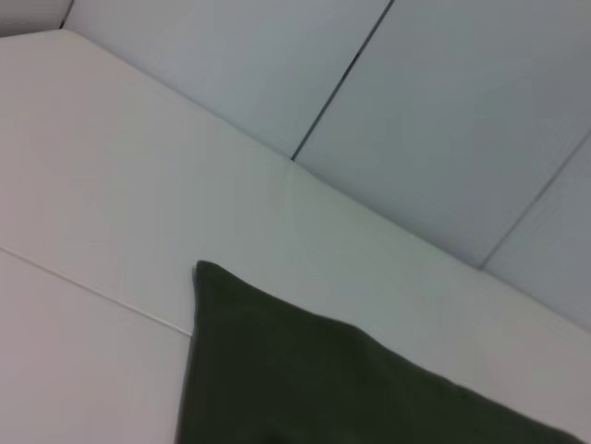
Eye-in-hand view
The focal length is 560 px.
How much distance separates the camera from the shirt at column 322, row 388? Round it.
=> 36cm
Need the closer of the spot at pixel column 432, row 400 and the spot at pixel column 259, row 139 to the camera.
=> the spot at pixel column 432, row 400
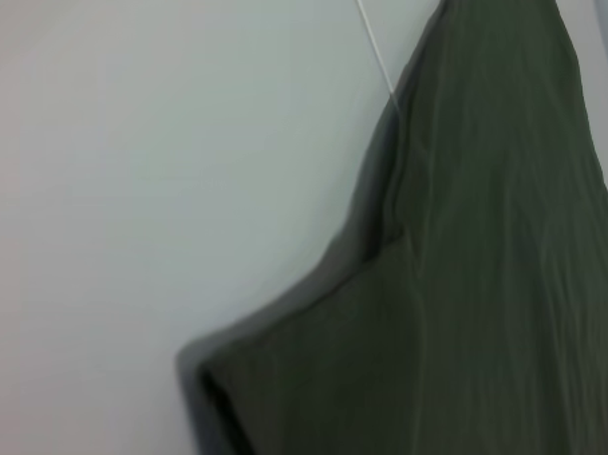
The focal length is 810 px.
How much distance separates the camera from the shirt at column 492, row 336? Round it.
=> 38cm
Need the closer of the table at column 51, row 229 and the spot at pixel column 456, row 320 to the camera.
=> the table at column 51, row 229
